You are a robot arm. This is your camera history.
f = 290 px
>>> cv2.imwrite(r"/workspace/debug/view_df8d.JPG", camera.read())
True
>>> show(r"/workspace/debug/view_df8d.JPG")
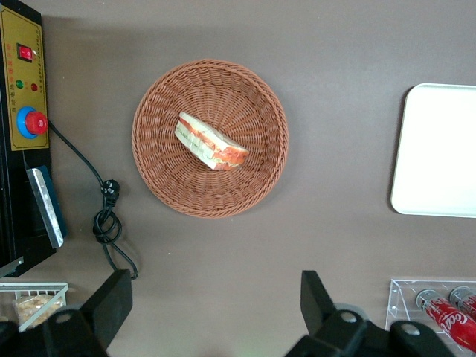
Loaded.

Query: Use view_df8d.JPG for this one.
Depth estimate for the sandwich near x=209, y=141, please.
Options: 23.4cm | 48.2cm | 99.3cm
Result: 48.2cm
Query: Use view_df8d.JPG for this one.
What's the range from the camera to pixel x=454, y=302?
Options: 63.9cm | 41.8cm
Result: 63.9cm
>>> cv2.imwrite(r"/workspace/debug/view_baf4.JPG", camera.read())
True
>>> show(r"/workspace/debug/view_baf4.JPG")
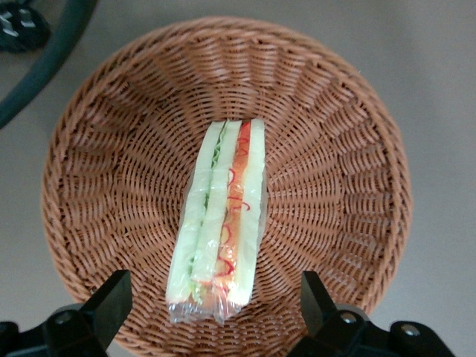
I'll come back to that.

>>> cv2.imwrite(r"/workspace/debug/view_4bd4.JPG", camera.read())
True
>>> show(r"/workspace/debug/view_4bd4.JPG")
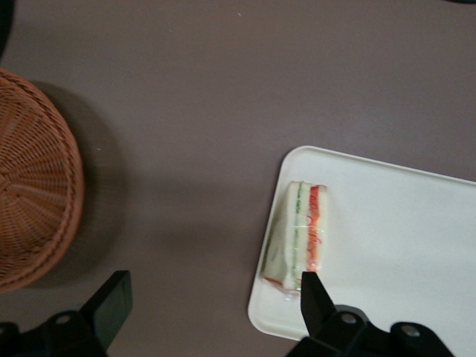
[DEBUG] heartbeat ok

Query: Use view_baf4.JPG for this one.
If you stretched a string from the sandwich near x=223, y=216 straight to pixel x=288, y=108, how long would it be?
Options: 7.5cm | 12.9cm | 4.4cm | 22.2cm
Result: 12.9cm
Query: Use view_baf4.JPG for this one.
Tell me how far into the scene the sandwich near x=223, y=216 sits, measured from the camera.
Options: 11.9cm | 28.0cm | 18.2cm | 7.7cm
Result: 18.2cm
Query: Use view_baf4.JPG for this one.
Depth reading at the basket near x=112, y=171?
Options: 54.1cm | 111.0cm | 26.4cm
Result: 26.4cm
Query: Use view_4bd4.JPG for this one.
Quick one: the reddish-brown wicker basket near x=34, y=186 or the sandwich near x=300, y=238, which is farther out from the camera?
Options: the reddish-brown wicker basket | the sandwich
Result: the reddish-brown wicker basket
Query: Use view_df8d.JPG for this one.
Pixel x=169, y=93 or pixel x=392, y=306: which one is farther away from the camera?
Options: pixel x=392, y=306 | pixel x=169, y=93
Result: pixel x=392, y=306
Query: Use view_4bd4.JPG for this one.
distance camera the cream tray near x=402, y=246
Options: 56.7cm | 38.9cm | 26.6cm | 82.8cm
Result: 38.9cm
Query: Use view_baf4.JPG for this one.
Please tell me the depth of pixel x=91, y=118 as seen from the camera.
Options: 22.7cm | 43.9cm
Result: 22.7cm
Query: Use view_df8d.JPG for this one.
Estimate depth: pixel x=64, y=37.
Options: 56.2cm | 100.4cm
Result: 56.2cm
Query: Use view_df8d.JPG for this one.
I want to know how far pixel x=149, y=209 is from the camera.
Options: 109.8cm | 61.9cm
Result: 61.9cm
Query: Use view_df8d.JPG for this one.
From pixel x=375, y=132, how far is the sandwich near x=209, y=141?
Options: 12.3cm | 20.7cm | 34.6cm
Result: 34.6cm
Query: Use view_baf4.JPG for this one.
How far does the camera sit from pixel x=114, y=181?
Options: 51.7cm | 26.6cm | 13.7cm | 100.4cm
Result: 26.6cm
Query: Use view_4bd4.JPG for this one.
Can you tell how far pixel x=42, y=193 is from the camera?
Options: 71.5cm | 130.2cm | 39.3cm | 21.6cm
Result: 39.3cm
